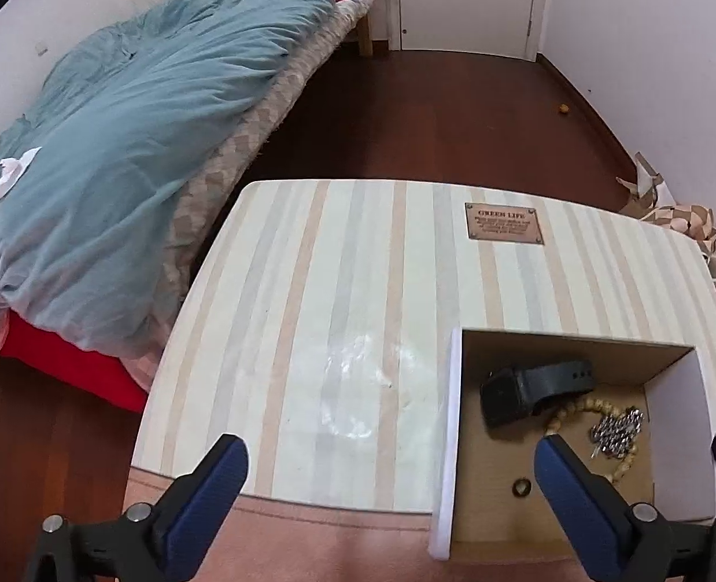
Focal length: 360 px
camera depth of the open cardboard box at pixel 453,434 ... 15 centimeters
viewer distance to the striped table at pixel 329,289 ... 30 centimeters
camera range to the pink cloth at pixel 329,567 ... 17 centimeters
